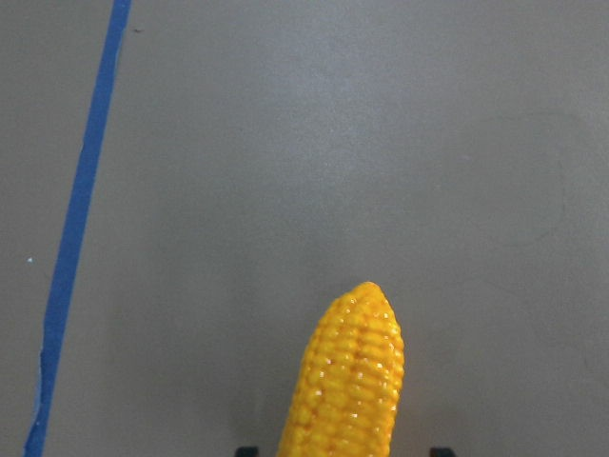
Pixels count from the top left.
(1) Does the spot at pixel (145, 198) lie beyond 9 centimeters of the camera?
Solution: Yes
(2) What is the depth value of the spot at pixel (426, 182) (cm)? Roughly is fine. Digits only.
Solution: 22
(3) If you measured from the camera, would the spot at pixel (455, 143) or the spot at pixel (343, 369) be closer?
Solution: spot at pixel (343, 369)
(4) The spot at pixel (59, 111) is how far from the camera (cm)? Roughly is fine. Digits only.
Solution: 23
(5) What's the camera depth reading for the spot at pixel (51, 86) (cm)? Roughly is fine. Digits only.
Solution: 23
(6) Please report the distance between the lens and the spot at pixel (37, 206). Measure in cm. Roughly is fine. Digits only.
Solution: 21
